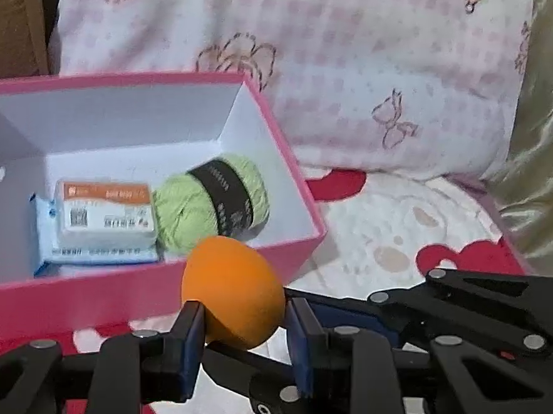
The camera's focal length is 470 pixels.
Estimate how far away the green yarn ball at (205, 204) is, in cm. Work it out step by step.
Real size ≈ 11.0 cm
Edges: (155, 220), (265, 187)
Apparent size = sqrt((265 - 155)^2 + (220 - 187)^2) = 115 px
Distance from the camera = focal length * real size / apparent size = 470 * 11.0 / 115 = 45.0 cm
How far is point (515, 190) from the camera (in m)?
0.927
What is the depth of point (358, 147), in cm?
57.4
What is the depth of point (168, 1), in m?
0.432
